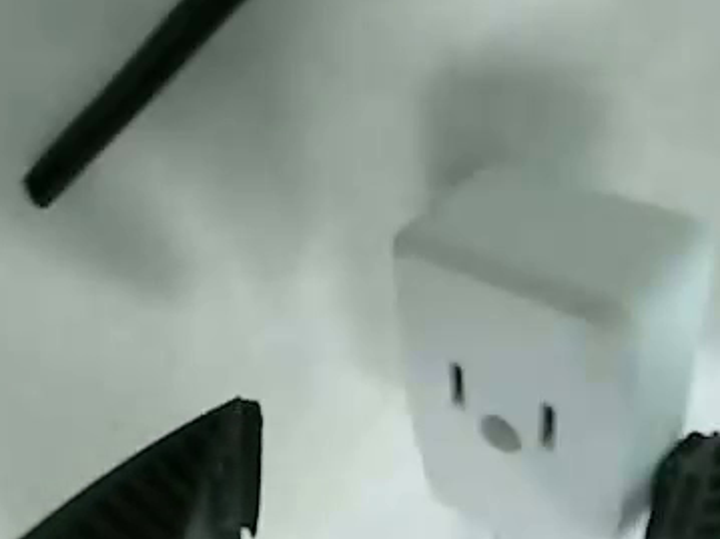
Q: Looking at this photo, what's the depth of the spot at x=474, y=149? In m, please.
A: roughly 0.12m
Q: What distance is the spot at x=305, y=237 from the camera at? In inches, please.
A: roughly 5in
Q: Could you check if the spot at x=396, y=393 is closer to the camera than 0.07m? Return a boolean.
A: false
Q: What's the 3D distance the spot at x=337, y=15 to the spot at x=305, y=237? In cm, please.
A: roughly 3cm
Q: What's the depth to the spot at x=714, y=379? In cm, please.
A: roughly 14cm
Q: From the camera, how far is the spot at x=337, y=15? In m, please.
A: roughly 0.11m
